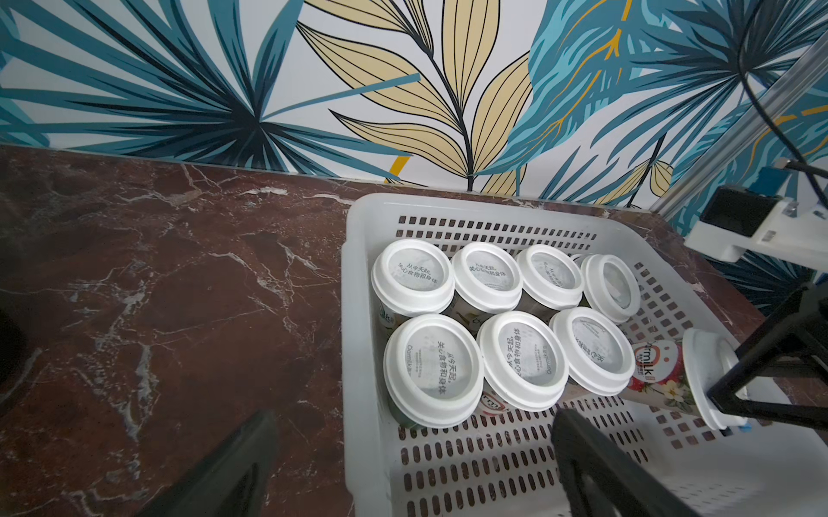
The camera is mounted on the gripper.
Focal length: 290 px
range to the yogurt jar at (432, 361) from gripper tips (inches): 4.5
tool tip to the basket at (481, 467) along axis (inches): 3.0
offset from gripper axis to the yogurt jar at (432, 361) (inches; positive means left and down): [-0.5, 2.7]
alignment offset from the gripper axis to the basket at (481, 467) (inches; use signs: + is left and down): [-2.2, 6.4]
